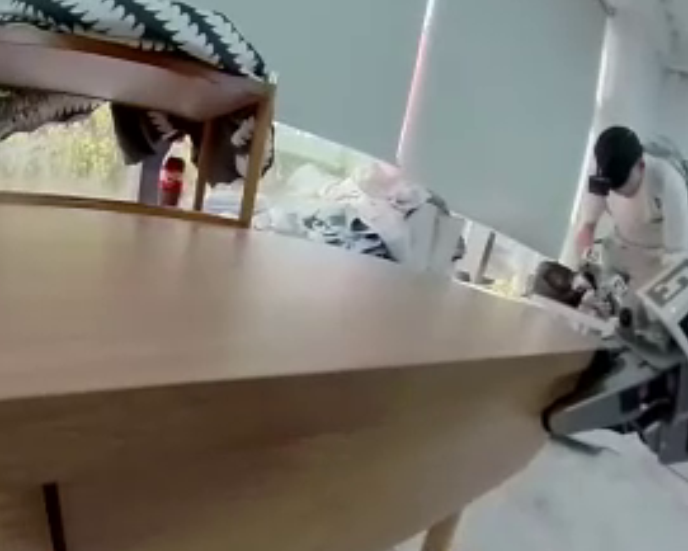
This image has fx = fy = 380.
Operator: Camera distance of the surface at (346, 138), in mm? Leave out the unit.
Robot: 1310
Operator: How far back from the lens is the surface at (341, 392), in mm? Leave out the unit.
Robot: 82
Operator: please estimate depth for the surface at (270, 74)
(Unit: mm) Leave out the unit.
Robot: 631
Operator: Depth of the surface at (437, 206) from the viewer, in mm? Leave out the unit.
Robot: 1419
